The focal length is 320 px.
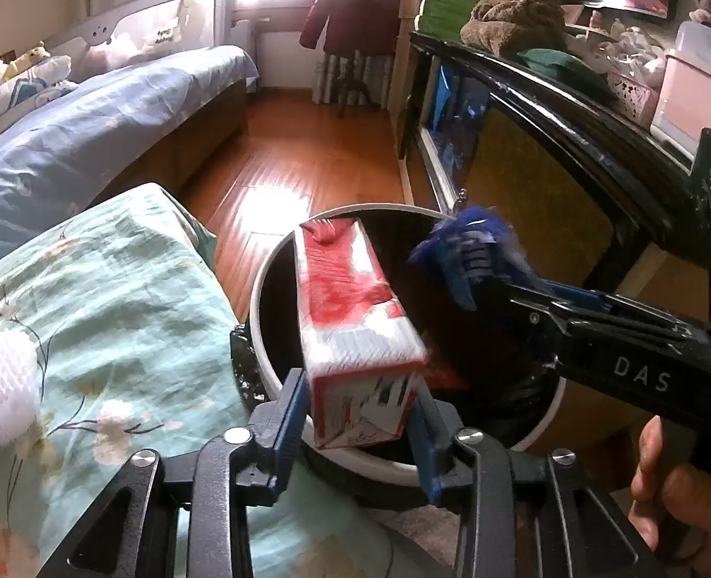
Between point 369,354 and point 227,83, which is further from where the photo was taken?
point 227,83

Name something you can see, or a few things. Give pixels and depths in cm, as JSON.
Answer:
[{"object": "black cabinet", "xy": [577, 125], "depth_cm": 22.0}, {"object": "floral sheet", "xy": [107, 318], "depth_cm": 18.4}]

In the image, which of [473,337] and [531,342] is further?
[473,337]

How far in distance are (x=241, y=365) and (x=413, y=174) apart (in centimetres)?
100.8

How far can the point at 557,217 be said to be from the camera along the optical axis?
277mm

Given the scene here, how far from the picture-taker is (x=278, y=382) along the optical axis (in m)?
0.14

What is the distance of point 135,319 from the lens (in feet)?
0.62

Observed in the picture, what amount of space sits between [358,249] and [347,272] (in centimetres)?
1.4

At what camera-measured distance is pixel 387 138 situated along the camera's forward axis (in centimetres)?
171.0

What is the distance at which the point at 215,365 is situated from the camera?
17.7cm

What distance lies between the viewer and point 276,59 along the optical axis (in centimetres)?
195.4

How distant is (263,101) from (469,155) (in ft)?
6.97

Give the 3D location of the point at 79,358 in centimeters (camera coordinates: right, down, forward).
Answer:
(-19.4, 4.8, 16.0)

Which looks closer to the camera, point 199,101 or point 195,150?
point 199,101

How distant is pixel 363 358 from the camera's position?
82 mm

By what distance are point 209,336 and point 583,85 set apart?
0.68 m

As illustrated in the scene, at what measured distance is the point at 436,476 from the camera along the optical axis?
0.07 meters

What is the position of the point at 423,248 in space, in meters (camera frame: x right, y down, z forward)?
(0.035, -0.021, 0.163)
